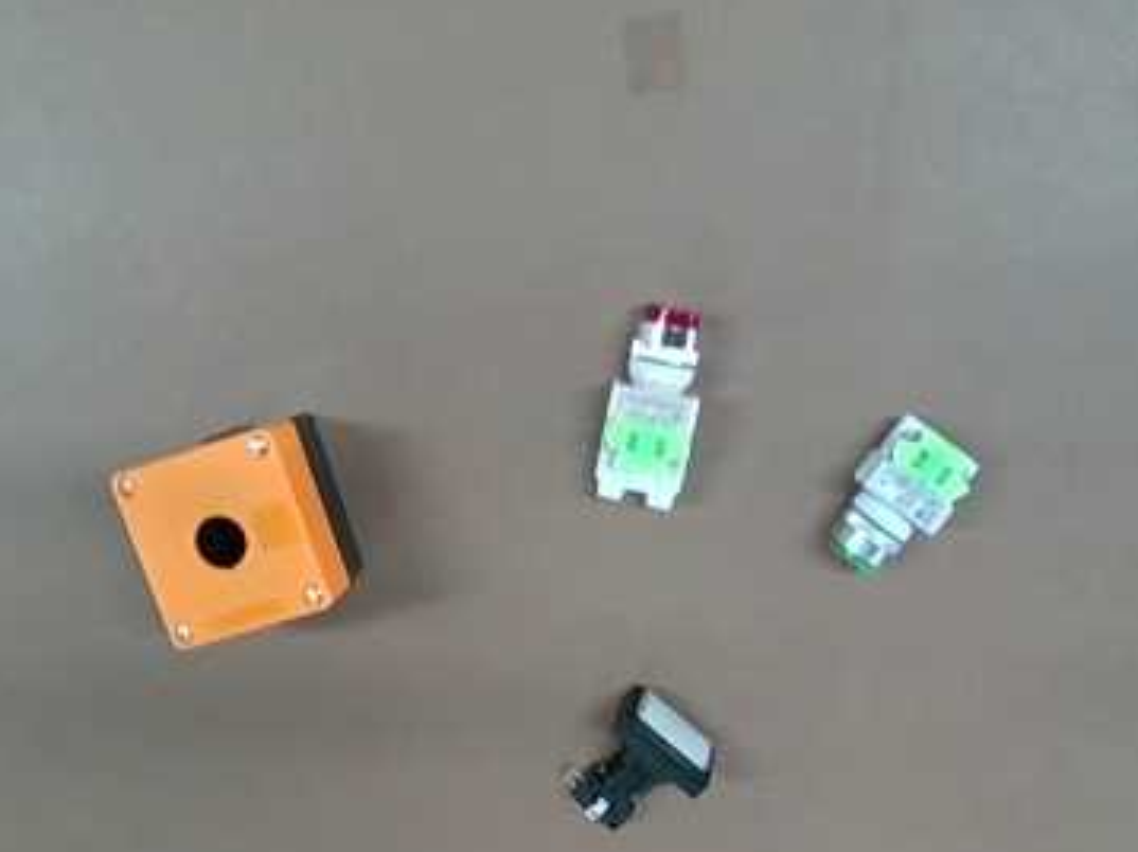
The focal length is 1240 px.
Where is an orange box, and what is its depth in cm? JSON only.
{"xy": [236, 522], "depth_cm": 49.7}
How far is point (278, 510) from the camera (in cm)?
49.4
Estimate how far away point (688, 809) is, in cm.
58.9
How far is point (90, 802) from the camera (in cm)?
60.7
